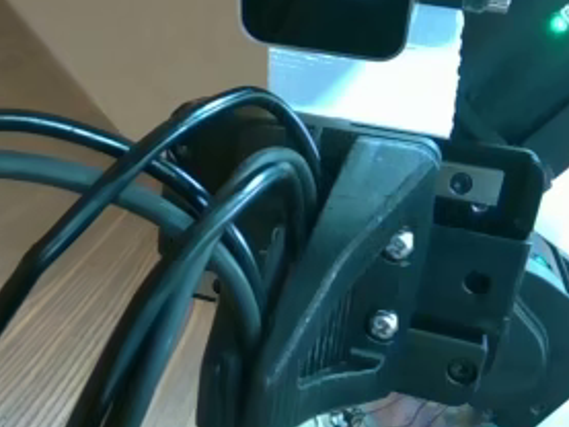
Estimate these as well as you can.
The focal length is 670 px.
Input: I want to know how far the point at (x=280, y=224) is from the camera. Report lengths in inches.
Output: 5.4
Input: What's the depth to the point at (x=204, y=378)? Report lengths in inches.
Output: 4.5
Input: Which object lies further away from the lens, the point at (x=481, y=315) or the point at (x=150, y=25)?
Output: point at (x=150, y=25)
